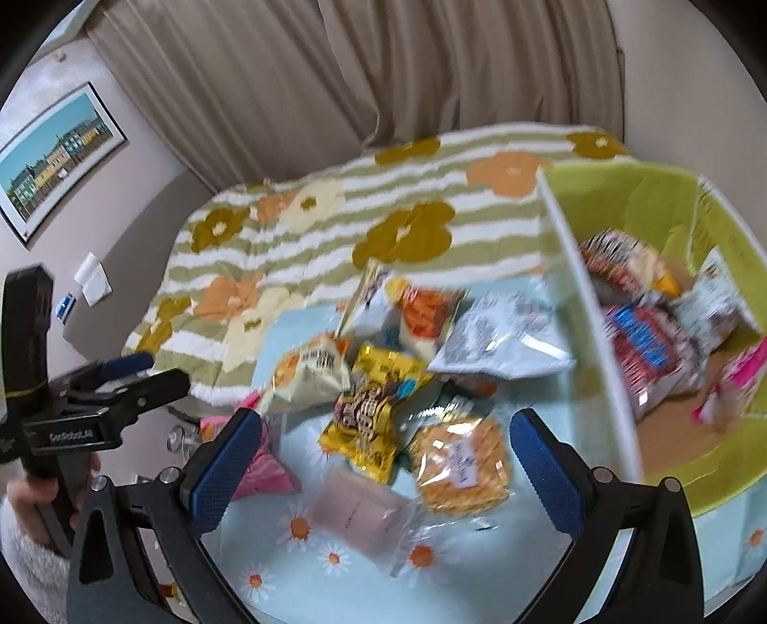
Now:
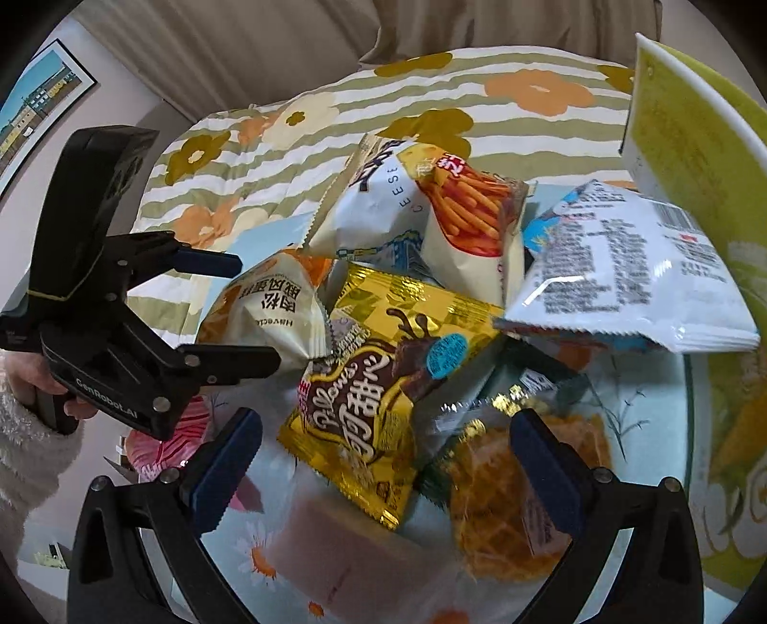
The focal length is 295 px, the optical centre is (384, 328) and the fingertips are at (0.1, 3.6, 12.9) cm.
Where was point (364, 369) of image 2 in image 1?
[369, 394]
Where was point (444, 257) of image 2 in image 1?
[409, 339]
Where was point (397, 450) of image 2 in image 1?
[385, 432]
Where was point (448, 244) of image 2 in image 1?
[410, 333]
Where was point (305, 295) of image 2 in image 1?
[337, 360]
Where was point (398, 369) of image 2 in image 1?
[384, 393]
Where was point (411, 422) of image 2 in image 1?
[390, 417]
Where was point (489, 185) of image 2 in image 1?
[431, 301]
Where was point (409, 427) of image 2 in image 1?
[389, 421]
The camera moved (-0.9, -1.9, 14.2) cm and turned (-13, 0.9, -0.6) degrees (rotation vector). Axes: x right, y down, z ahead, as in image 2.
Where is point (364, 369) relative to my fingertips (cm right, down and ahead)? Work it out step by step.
In image 1: (369, 394)
Lens distortion: small
Corrected for the turn = (369, 394) rotated by (13, -0.9, 0.6) degrees = (364, 326)
Shift in y = 326 - 369 = -43 px
Pixels from centre = 326 - 328 = -2 px
Depth = (focal length * move down - pixels from centre * move ahead) / shift = (295 * (-1.9) - (-2) * 14.2) / (-43) = (-560.5 - (-28.4)) / (-43) = -532.1 / (-43) = 12.4 cm
Right of the camera = (x - centre x) * depth / focal length = (364 - 384) * 12.4 / 295 = -0.8 cm
Down from the camera = (y - centre y) * depth / focal length = (369 - 328) * 12.4 / 295 = 1.7 cm
Offset = (right, down, depth) - fingertips = (-0.8, 1.7, 12.4) - (0.1, 3.6, 12.9) = (-0.9, -1.9, -0.5) cm
Between the fingers? no
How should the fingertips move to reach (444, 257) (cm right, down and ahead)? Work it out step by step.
In image 1: (409, 339)
Lens distortion: small
Corrected for the turn = (409, 339) rotated by (13, -0.9, 0.6) degrees = (405, 272)
Shift in x = 405 - 444 = -39 px
Pixels from centre = 405 - 384 = 21 px
Depth = (focal length * move right - pixels from centre * move ahead) / shift = (295 * (-0.9) - 21 * 14.2) / (-39) = (-265.5 - 298.2) / (-39) = -563.7 / (-39) = 14.5 cm
Right of the camera = (x - centre x) * depth / focal length = (444 - 384) * 14.5 / 295 = 2.9 cm
Down from the camera = (y - centre y) * depth / focal length = (257 - 328) * 14.5 / 295 = -3.5 cm
Offset = (right, down, depth) - fingertips = (2.9, -3.5, 14.5) - (0.1, 3.6, 12.9) = (2.8, -7.1, 1.6) cm
Between the fingers? no
